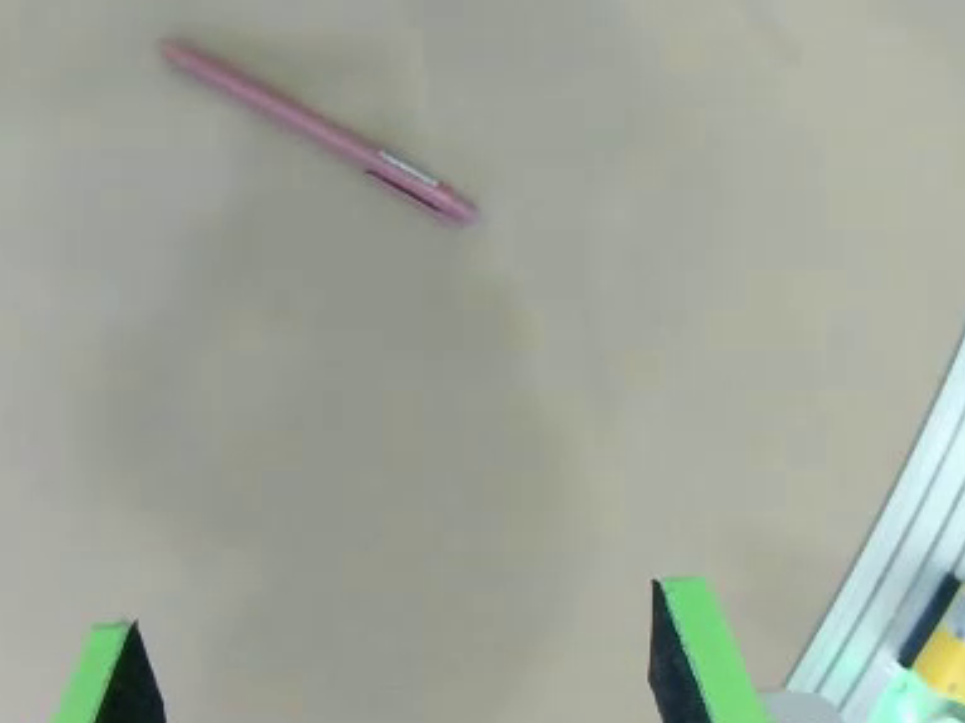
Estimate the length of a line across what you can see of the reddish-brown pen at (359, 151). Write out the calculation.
Actual size: about 14.6 cm
Edges: (161, 41), (478, 218)
Apparent size = sqrt((478 - 161)^2 + (218 - 41)^2) = 363 px
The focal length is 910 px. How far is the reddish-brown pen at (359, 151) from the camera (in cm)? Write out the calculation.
Distance from the camera = focal length * actual size / apparent size = 910 * 14.6 / 363 = 36.6 cm
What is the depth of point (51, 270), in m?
0.363
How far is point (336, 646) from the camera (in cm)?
40.6
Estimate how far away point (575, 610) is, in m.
0.406
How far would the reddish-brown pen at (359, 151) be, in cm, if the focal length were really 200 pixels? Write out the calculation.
Distance from the camera = focal length * actual size / apparent size = 200 * 14.6 / 363 = 8.0 cm
